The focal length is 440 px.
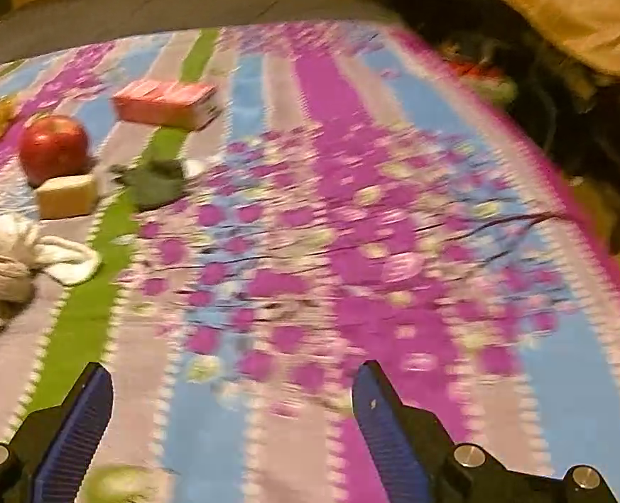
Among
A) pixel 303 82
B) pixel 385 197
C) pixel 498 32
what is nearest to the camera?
pixel 385 197

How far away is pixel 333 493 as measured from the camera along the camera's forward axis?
189 millimetres

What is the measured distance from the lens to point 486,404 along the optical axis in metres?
0.23

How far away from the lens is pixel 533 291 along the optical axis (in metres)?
0.29

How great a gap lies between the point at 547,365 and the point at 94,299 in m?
0.30

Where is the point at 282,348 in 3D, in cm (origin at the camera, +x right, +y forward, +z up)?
(-1.6, 25.4, -5.7)

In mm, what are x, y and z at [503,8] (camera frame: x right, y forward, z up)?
(605, 1063, 704)

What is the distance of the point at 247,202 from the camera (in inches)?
14.31

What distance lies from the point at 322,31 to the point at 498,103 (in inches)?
24.08

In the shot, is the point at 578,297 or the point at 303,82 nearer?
the point at 578,297

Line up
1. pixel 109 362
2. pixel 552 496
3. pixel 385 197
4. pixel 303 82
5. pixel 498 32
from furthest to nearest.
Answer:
1. pixel 498 32
2. pixel 303 82
3. pixel 385 197
4. pixel 109 362
5. pixel 552 496

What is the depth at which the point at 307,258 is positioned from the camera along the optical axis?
0.31m

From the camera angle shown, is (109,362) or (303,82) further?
(303,82)

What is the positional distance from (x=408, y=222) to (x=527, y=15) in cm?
104.7

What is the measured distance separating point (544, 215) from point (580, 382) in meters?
0.18

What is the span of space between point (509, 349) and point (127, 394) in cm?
23.4

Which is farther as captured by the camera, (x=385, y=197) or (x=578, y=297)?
(x=385, y=197)

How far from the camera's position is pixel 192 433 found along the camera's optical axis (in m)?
0.21

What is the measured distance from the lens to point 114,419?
0.21 metres

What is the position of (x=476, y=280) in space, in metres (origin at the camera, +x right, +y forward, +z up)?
(0.121, 0.300, -0.020)

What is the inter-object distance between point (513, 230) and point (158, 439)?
0.31 meters

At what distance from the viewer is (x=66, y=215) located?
34.1 centimetres

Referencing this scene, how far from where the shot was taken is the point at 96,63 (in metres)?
0.69
